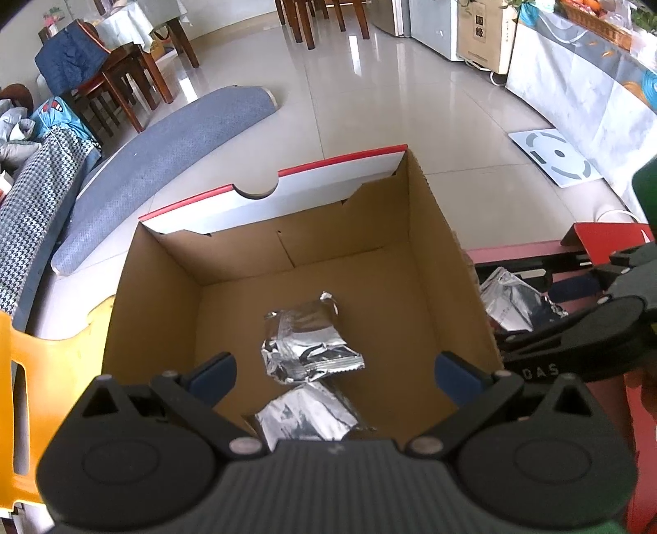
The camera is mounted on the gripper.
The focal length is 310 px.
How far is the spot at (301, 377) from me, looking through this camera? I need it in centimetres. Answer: 20.9
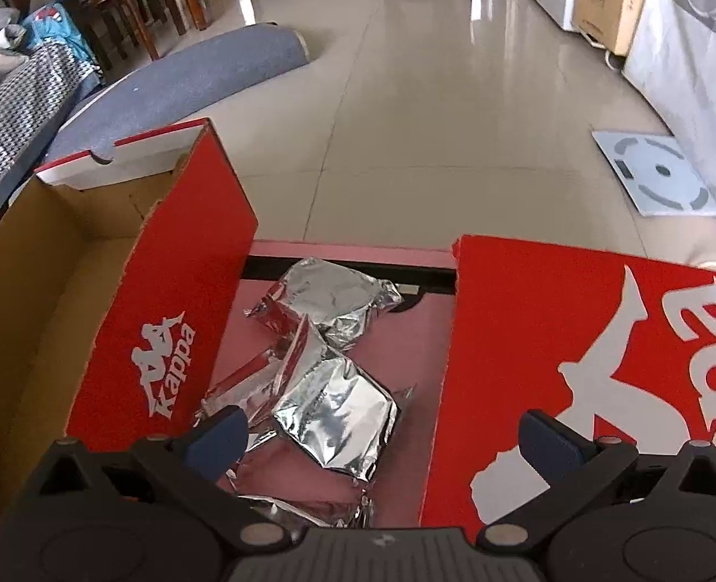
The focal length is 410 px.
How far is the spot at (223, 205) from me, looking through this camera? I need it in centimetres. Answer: 29.8
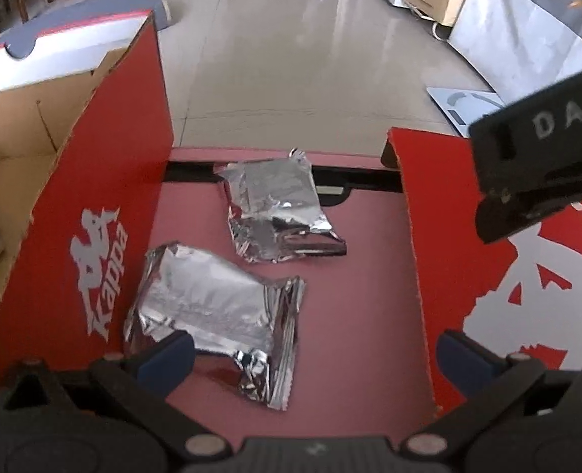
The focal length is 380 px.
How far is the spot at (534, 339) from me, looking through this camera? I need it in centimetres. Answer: 16.9
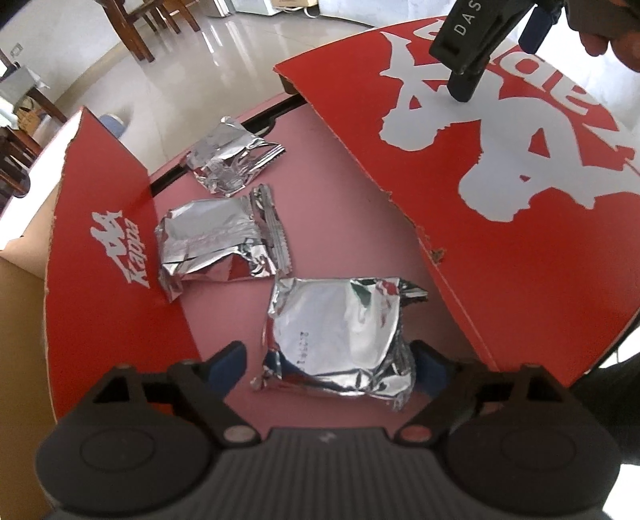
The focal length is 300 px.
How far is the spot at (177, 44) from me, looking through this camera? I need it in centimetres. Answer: 129.6
